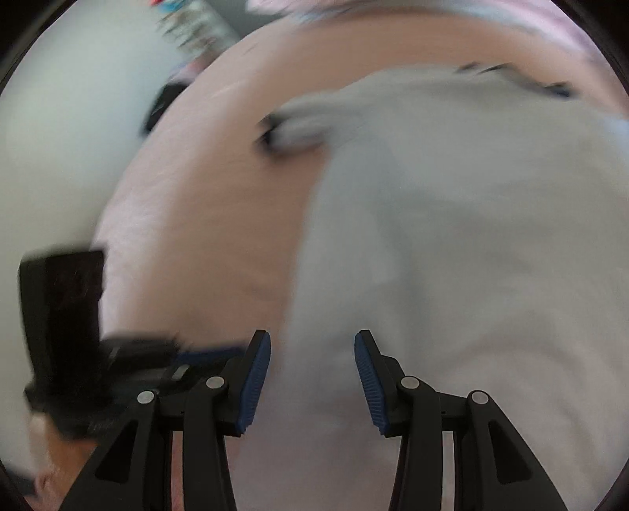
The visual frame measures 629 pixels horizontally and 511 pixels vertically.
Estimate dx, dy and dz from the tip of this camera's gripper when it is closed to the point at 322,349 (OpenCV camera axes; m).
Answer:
(0.005, 0.015, 0.032)

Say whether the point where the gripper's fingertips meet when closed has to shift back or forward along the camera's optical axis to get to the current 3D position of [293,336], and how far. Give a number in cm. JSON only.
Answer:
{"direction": "forward", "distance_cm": 4.5}

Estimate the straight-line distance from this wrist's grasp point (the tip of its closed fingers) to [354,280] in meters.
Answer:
0.057

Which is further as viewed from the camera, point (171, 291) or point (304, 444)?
point (171, 291)

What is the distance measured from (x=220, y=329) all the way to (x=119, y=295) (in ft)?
0.835

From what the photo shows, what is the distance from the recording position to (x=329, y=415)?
0.476 ft

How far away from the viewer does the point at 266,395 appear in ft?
0.552

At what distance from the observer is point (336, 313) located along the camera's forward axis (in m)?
0.166

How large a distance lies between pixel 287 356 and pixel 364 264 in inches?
3.41

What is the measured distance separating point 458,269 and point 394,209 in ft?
0.212

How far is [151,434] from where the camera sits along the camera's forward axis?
5.0 cm

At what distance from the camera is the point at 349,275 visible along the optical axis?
170 mm

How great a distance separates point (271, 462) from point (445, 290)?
0.180 meters

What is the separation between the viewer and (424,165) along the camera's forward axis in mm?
165

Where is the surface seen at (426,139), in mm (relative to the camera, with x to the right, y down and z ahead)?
(98, -117, 172)

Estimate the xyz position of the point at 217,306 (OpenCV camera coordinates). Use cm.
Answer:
(-8.6, 2.9, 20.4)

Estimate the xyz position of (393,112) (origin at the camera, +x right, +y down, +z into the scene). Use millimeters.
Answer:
(81, -163, 197)

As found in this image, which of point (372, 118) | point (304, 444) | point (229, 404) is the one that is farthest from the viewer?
point (372, 118)

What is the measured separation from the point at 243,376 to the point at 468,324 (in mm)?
124

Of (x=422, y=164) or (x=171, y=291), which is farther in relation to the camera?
(x=171, y=291)

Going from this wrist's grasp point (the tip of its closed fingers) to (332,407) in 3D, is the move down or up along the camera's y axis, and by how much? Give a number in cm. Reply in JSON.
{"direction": "down", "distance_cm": 5.3}

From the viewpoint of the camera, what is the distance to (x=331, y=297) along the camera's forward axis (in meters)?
0.171

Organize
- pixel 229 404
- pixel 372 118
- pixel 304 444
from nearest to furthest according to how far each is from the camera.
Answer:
1. pixel 229 404
2. pixel 304 444
3. pixel 372 118

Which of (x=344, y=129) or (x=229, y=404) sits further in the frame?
(x=344, y=129)

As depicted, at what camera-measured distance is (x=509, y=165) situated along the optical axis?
0.133 m

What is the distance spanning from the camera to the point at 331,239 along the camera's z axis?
0.186 metres

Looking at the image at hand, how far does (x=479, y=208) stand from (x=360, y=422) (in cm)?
16.4
